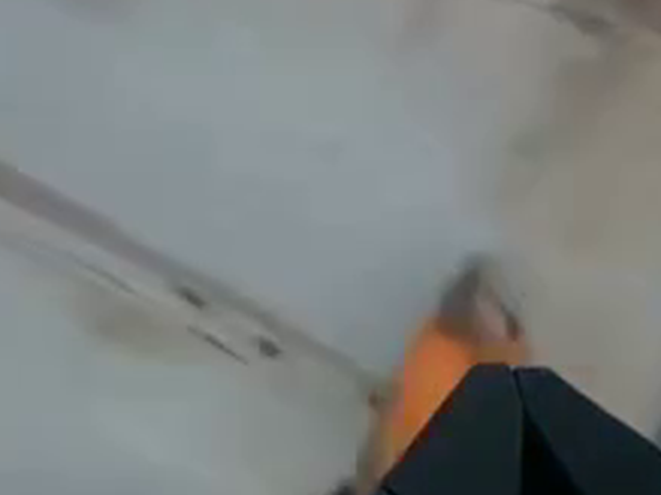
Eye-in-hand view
camera-nearest of pixel 587,67 and pixel 104,185: pixel 587,67
pixel 303,469 to pixel 378,215 dist: 0.058 m
which nearer pixel 351,478 vs pixel 641,58: pixel 641,58
range to pixel 279,98: 0.191 m
